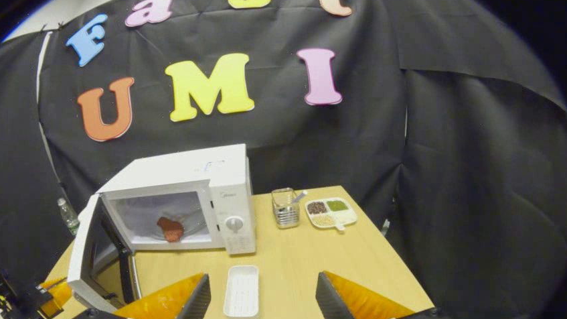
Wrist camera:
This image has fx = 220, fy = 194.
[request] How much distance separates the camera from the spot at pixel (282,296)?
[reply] 386 millimetres
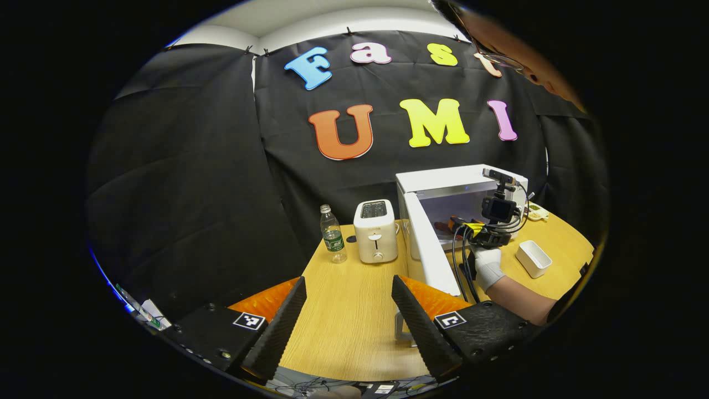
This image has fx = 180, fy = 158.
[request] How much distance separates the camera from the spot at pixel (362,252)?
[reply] 508 millimetres
